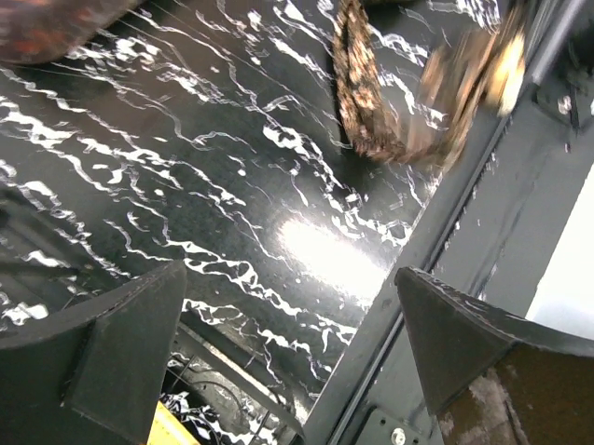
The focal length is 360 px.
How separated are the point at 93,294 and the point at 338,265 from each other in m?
0.254

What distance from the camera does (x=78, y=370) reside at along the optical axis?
78 millimetres

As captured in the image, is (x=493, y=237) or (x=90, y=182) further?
(x=493, y=237)

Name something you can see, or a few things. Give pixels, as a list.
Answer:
- speckled tie (371,92)

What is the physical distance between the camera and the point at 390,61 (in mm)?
444

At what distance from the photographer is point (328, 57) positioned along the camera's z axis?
1.430 feet

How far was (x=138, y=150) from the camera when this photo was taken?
0.393 meters

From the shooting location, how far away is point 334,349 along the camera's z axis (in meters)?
0.383

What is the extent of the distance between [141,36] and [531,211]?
500 mm

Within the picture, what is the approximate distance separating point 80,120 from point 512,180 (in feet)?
1.637

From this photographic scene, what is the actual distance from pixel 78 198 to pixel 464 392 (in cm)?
40.0

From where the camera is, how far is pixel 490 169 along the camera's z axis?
434 millimetres

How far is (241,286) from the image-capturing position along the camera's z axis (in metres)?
0.382

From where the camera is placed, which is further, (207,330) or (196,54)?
(196,54)

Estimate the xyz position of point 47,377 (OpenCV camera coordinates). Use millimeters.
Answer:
(-48, 30, 68)

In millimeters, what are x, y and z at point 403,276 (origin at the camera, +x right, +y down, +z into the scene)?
(41, 21, 138)

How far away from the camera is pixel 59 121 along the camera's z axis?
0.388 m
